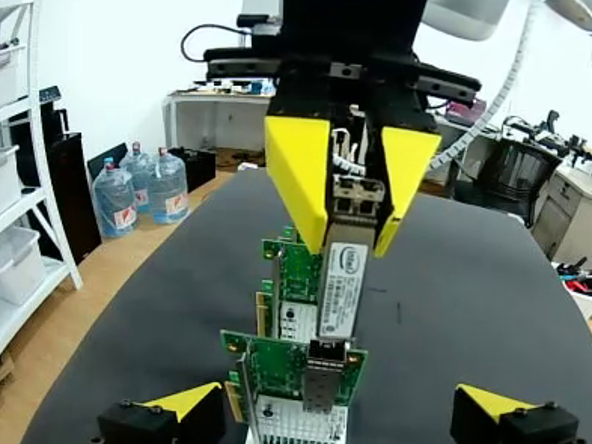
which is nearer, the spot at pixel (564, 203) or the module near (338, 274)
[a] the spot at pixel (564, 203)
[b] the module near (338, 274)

[b] the module near (338, 274)

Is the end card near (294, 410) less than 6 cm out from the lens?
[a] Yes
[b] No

[b] No

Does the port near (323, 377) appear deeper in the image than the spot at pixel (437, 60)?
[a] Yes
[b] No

[b] No

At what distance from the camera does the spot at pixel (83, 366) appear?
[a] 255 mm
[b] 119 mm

[a] 255 mm

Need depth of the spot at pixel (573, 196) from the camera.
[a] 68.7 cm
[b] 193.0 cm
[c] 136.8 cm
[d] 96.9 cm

[c] 136.8 cm

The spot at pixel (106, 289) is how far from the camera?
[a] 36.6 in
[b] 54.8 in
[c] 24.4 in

[b] 54.8 in

